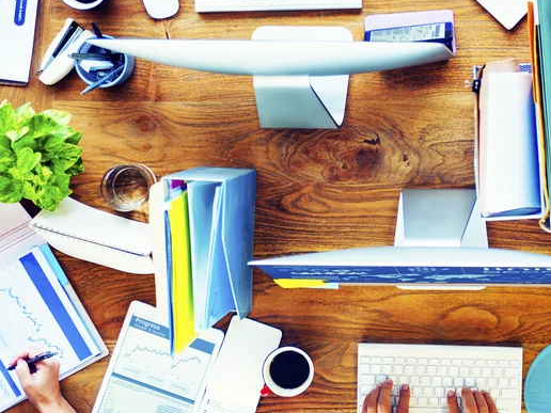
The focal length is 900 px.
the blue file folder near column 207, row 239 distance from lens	1.38 meters
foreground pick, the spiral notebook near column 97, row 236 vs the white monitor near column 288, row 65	the white monitor
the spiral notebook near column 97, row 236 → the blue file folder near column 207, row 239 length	0.23 meters
